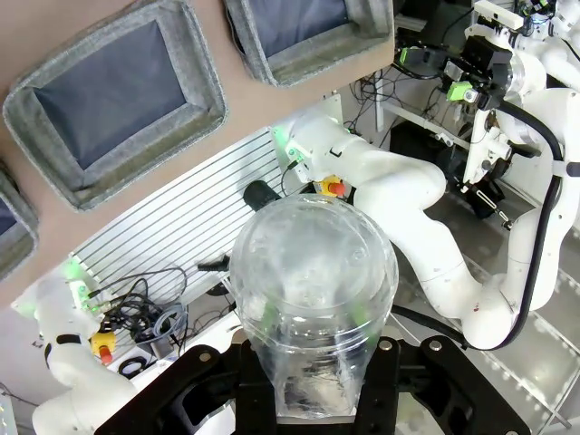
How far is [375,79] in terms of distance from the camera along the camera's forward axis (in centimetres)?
193.0

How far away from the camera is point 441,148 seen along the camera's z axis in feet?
7.053

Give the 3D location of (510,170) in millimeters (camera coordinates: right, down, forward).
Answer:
(2316, -555, 2953)

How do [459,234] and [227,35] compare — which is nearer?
[227,35]

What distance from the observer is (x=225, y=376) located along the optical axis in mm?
96

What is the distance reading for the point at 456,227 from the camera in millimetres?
3010

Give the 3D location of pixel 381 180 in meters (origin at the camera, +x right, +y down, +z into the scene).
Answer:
(0.182, -0.088, 0.666)

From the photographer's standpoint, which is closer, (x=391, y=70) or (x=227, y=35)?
(x=227, y=35)

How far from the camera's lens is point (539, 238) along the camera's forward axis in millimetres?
447

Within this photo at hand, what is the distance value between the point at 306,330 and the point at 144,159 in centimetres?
48.4

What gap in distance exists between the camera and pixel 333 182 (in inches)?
38.42

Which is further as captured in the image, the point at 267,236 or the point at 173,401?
the point at 267,236

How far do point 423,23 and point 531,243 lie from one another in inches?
58.23

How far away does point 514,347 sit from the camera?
2.089 metres

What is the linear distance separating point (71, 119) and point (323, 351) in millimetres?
493

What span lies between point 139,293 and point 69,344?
294mm

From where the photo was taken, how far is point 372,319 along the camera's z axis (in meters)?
0.093
